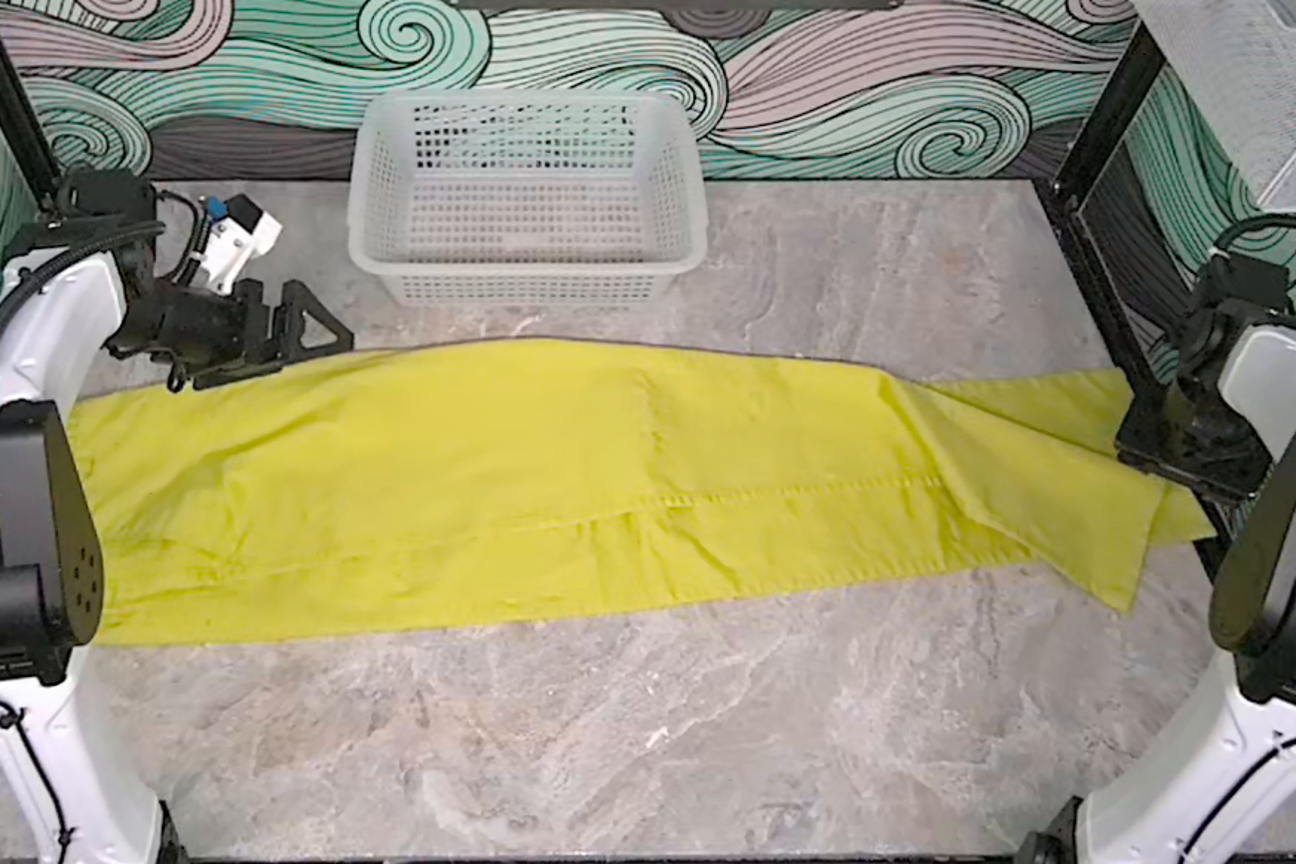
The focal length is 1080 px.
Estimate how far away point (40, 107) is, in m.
1.195
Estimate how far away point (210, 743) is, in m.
0.842
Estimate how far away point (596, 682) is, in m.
0.878
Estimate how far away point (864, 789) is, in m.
0.823
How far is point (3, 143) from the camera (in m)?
1.190
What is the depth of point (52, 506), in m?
0.510
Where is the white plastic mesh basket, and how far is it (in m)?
(468, 201), 1.214 m
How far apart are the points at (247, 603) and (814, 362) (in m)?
0.587
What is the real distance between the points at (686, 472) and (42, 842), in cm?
59.4
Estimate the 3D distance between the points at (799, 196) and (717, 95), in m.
0.157
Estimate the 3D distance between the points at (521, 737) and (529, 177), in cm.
61.2
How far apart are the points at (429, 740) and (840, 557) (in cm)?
38.3
